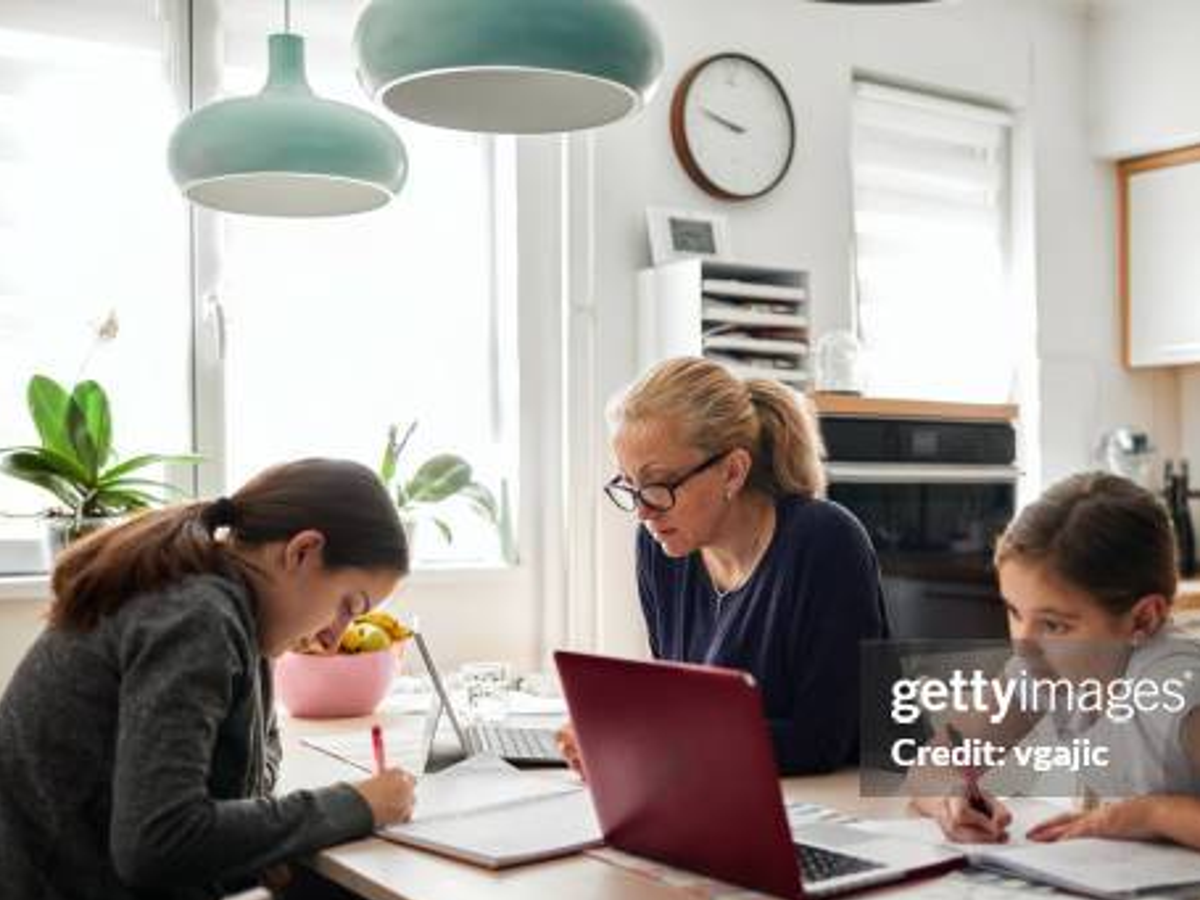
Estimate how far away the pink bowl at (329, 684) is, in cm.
249.4
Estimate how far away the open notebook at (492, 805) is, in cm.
166.4
